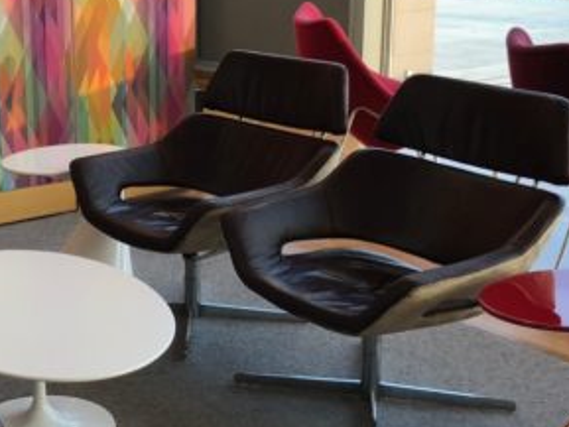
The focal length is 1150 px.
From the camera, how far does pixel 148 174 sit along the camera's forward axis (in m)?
4.28

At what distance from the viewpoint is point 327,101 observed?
4.10 metres

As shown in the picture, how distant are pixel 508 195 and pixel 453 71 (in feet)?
10.6

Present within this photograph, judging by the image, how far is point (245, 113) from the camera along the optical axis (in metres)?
4.33

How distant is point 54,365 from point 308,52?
2998 mm

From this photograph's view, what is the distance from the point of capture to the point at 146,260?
4.85m

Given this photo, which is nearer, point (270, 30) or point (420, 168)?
point (420, 168)

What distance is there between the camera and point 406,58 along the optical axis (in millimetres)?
6690

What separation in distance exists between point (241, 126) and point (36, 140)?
1.39 metres

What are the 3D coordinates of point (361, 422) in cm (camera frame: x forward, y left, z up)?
(342, -22, -61)

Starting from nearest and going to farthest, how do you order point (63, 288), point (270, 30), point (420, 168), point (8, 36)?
point (63, 288) → point (420, 168) → point (8, 36) → point (270, 30)

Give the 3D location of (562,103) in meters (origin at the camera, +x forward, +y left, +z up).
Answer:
(3.41, -0.78, 0.31)

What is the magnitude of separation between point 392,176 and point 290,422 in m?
0.88

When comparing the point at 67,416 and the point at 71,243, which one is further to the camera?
the point at 71,243

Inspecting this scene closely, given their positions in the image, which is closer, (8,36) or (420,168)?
(420,168)

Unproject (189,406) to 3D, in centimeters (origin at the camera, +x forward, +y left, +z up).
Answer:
(349, 29, -58)

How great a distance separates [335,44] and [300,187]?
1.49 metres

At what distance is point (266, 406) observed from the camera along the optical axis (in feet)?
11.5

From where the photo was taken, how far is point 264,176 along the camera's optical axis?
4.22m

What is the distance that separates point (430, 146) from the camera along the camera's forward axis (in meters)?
3.73

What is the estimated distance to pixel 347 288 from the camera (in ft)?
11.2

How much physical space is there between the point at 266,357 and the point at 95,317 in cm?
108

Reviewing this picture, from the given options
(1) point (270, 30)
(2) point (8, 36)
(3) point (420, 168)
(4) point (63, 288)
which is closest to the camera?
(4) point (63, 288)
